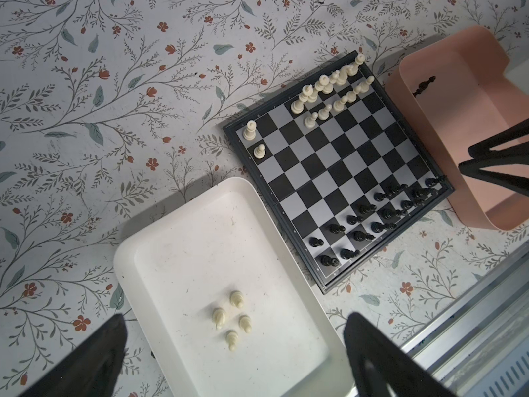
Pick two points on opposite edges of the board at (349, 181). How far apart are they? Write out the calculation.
True span ≈ 24.6 cm
Edges: (289, 88), (389, 242)
Span in pixels = √((389 - 289)² + (242 - 88)²) = 184 px
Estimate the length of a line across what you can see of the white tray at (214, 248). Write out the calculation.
True span ≈ 19.0 cm
Edges: (157, 360), (303, 277)
Span in pixels = √((303 - 157)² + (360 - 277)²) = 168 px
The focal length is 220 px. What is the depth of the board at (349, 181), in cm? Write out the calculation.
Depth = focal length · true span / span in pixels = 220 · 24.6 / 184 = 29.4 cm
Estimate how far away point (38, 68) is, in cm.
32.5
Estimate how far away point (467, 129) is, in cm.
36.6
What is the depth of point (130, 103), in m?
0.329
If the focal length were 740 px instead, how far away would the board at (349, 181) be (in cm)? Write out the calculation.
Depth = focal length · true span / span in pixels = 740 · 24.6 / 184 = 98.9 cm
